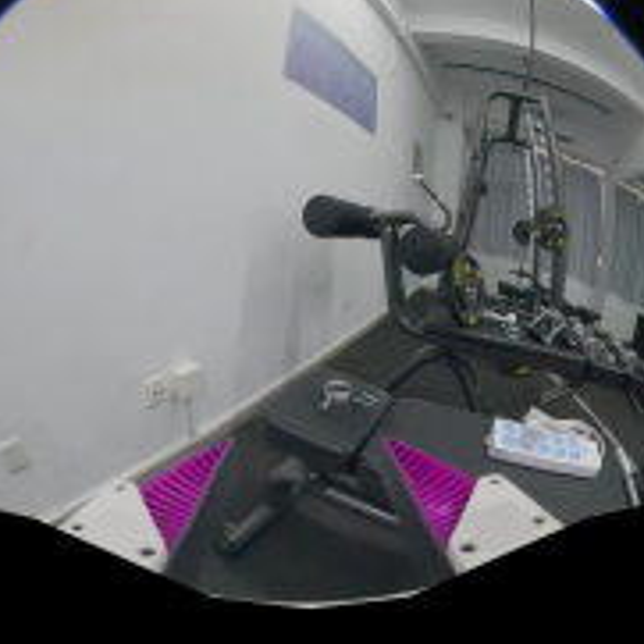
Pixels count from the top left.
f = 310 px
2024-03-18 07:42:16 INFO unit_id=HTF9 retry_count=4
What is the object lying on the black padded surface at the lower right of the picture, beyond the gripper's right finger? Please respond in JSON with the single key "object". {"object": "power strip"}
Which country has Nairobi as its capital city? Nairobi is the capital city of Kenya.
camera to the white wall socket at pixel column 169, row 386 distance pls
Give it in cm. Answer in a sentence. The depth is 88.7 cm.
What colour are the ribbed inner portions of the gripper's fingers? The ribbed portions are magenta.
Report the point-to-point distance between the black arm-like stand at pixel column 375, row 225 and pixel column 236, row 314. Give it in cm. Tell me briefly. approx 60.9 cm
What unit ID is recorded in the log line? HTF9
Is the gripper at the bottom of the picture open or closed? The gripper is open.
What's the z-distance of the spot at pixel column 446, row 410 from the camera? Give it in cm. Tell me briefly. Estimated at 64.2 cm.
